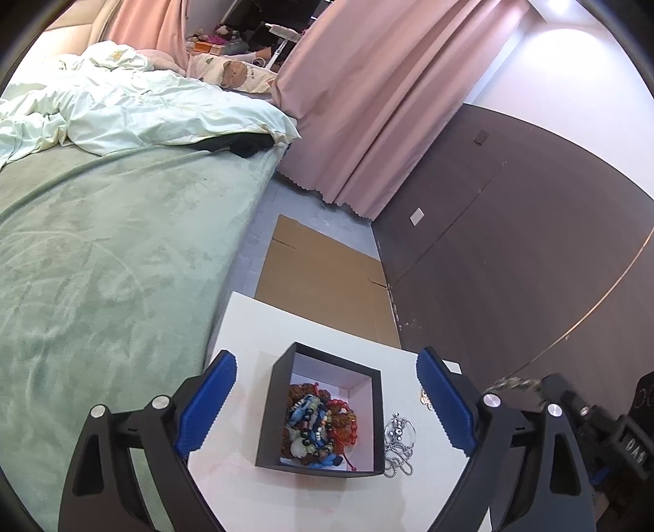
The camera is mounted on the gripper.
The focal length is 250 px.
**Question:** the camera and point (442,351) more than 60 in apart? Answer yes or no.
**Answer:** No

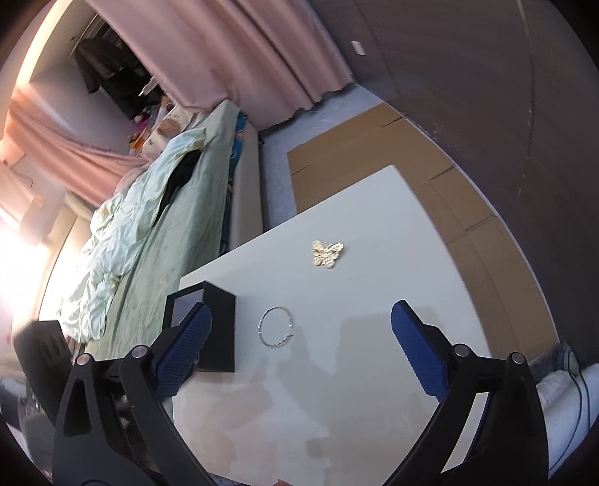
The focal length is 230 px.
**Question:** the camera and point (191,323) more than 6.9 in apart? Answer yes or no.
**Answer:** No

